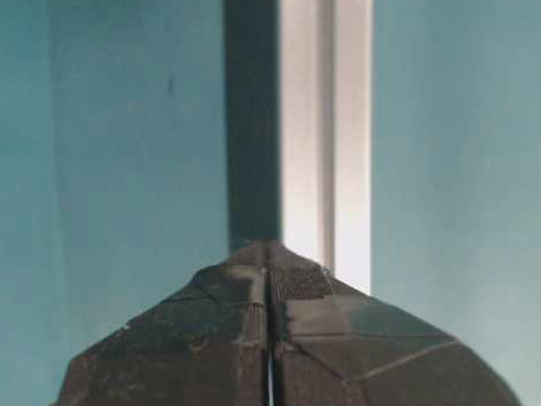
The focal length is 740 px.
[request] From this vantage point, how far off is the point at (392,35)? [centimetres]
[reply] 30.2 centimetres from the camera.
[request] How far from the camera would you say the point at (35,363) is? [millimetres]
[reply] Maybe 308 millimetres.
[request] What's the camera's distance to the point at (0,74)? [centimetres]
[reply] Approximately 30.0 centimetres.
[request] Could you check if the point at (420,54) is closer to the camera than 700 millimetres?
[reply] yes
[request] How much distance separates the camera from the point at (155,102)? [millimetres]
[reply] 301 millimetres.
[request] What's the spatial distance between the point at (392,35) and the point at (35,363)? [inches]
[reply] Approximately 7.9 inches.
